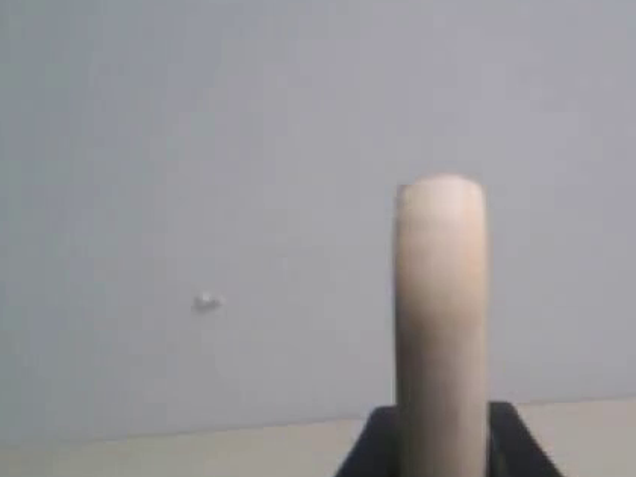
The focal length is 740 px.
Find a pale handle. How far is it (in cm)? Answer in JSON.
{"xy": [442, 373], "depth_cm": 8.1}
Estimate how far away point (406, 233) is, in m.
0.08
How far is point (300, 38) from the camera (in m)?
0.51
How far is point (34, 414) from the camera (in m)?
0.74
